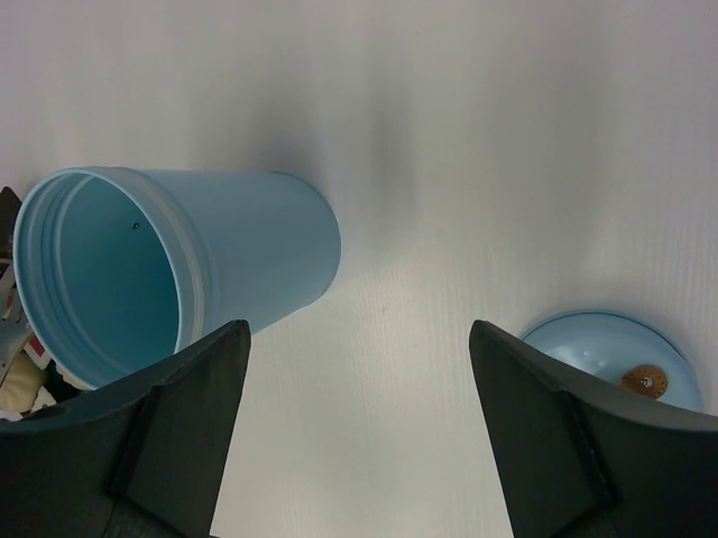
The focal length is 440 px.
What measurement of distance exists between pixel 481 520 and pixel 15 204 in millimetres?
479

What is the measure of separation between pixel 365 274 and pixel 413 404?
0.101 metres

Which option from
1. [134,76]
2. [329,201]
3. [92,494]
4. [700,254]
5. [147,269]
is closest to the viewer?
[92,494]

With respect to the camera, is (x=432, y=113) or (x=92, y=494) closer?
(x=92, y=494)

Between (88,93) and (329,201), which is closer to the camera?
(329,201)

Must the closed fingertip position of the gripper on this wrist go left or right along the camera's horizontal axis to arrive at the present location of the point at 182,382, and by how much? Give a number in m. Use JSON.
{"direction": "left", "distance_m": 0.038}

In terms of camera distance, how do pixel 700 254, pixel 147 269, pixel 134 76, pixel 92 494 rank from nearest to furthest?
pixel 92 494, pixel 700 254, pixel 147 269, pixel 134 76

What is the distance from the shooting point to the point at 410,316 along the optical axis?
0.306 metres

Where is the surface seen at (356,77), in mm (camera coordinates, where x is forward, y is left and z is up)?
(287, 5, 129)

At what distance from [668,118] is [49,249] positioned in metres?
0.328

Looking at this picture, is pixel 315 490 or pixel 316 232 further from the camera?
pixel 315 490

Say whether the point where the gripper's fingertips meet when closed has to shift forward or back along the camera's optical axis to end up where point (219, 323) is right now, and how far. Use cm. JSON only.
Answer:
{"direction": "forward", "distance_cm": 5.4}

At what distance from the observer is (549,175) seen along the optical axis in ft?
0.842

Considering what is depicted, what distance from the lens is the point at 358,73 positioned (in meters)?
0.286

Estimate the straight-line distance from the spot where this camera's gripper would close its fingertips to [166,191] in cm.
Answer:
11.2

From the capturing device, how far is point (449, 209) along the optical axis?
28.2cm

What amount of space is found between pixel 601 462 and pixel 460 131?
0.768 feet

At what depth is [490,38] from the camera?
0.254 m

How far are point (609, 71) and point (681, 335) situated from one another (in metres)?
0.153

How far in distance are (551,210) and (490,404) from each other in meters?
0.170

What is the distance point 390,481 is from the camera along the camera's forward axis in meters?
0.337

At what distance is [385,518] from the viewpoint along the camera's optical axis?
1.136ft

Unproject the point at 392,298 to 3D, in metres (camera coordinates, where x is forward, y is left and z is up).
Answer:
(0.308, -0.020, -0.017)

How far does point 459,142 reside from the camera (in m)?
0.271

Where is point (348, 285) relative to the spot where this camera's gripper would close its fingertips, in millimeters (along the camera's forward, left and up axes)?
(169, 9, 11)

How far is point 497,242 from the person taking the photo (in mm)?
275

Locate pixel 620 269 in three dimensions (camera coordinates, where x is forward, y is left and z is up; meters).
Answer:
(0.253, -0.149, 0.002)
